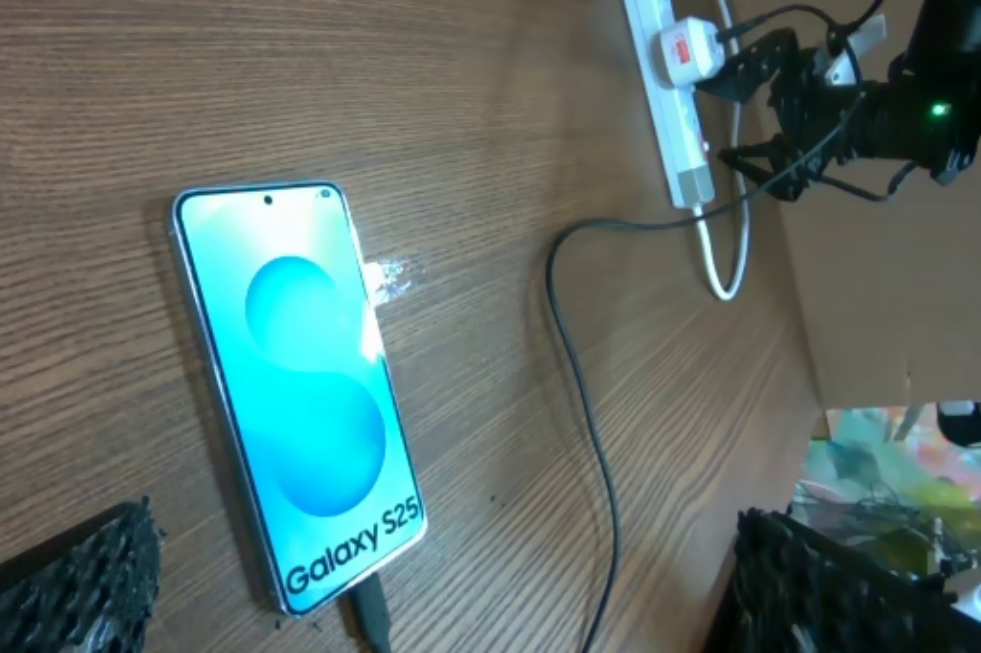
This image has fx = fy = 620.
Prompt: i wonder if the white plug seen at column 690, row 48 is wider than 3cm
Response: Yes

